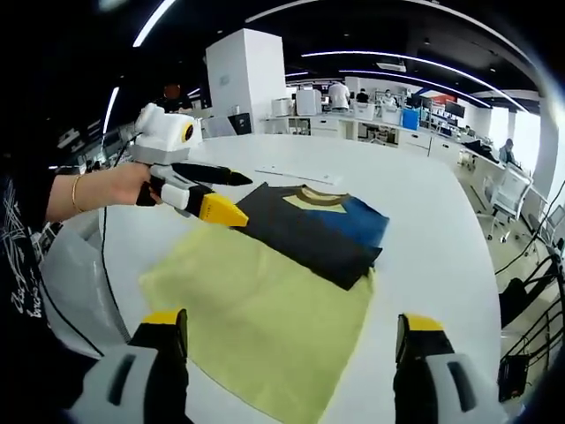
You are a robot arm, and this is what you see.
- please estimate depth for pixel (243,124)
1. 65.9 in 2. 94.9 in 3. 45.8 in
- 2. 94.9 in
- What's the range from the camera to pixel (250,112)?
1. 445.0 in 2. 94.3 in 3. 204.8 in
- 2. 94.3 in
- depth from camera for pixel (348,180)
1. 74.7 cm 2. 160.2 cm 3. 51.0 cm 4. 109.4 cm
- 3. 51.0 cm
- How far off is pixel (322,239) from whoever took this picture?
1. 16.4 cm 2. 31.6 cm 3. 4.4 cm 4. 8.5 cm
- 2. 31.6 cm
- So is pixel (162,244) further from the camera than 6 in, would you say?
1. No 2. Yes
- 2. Yes
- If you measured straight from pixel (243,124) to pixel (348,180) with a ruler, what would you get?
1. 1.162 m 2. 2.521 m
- 2. 2.521 m
